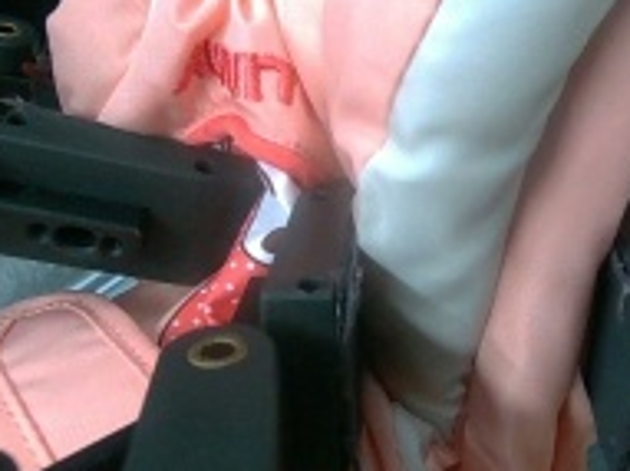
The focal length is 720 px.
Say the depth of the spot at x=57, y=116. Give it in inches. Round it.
4 inches.
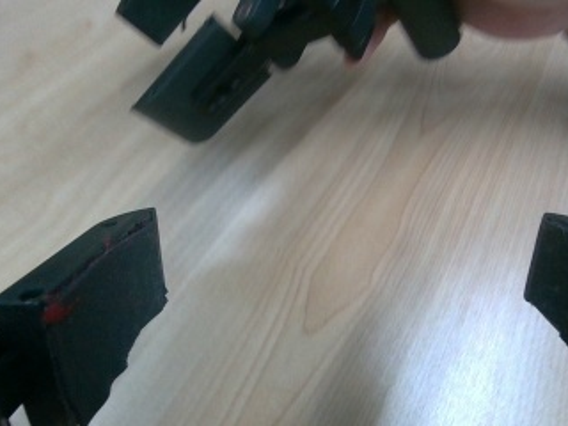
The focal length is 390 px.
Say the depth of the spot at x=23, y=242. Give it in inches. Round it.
7 inches.
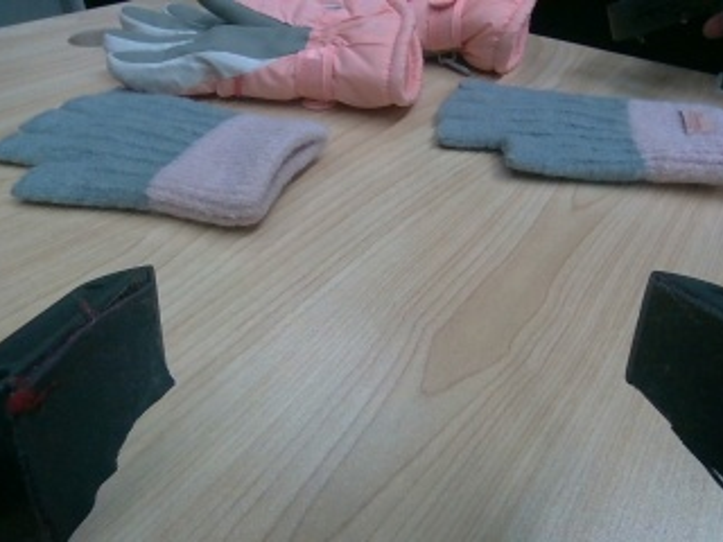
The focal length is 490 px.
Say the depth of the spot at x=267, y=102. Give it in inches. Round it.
12 inches.
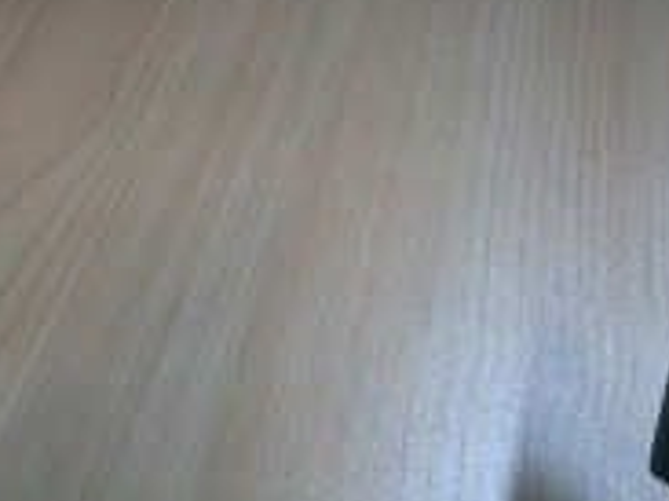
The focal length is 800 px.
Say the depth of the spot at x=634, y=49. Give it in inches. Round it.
6 inches.
